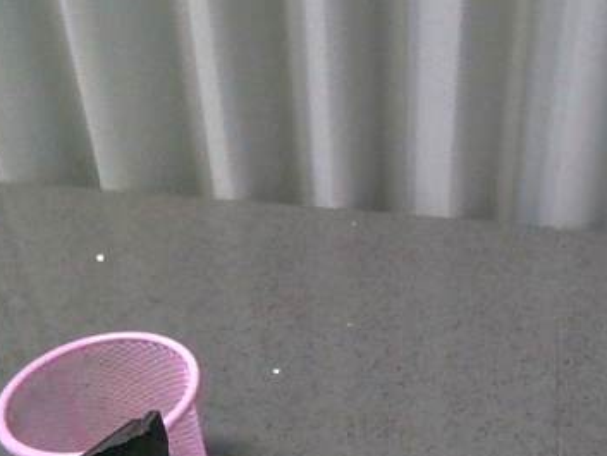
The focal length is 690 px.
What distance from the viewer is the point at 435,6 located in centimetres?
61.4

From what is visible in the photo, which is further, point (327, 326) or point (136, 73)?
point (136, 73)

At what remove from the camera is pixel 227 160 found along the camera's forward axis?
741 mm

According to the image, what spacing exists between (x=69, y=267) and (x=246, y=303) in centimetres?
17.9

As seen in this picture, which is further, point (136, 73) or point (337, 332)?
point (136, 73)

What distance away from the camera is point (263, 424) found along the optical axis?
1.399ft

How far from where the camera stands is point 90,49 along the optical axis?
2.348 ft

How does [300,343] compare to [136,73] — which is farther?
[136,73]

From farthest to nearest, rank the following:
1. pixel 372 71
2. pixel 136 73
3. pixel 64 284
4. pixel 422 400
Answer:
1. pixel 136 73
2. pixel 372 71
3. pixel 64 284
4. pixel 422 400

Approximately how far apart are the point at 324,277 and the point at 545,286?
18.7 cm

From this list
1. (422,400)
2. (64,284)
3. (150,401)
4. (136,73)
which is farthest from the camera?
(136,73)

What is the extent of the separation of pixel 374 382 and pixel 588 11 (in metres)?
0.369

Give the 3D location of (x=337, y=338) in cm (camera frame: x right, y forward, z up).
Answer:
(2.6, 50.4, -8.2)

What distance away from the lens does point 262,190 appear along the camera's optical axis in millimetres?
765

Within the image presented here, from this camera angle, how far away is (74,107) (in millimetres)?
800

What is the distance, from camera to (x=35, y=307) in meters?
0.577

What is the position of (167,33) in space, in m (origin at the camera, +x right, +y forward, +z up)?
(-0.133, 0.730, 0.193)

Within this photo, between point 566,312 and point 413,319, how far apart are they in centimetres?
12.1

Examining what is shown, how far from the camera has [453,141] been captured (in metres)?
0.650

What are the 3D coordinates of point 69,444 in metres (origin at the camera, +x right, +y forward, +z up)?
(-0.117, 0.350, -0.109)

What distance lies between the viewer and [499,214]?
0.701 meters

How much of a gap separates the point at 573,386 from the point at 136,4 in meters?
0.543

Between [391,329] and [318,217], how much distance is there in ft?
0.697
